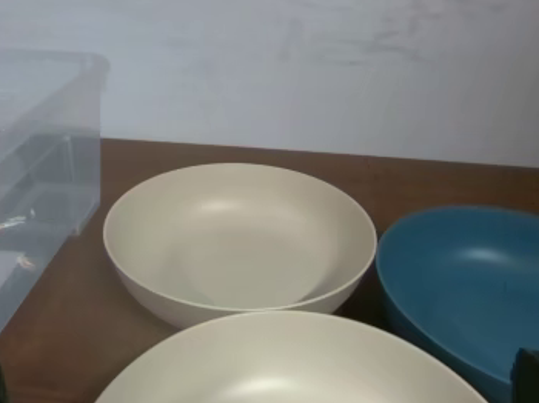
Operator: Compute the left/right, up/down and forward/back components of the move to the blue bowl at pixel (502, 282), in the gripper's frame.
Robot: Right: 7.9 in; down: 6.0 in; forward: 10.3 in
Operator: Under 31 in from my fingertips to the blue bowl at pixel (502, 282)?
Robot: Yes
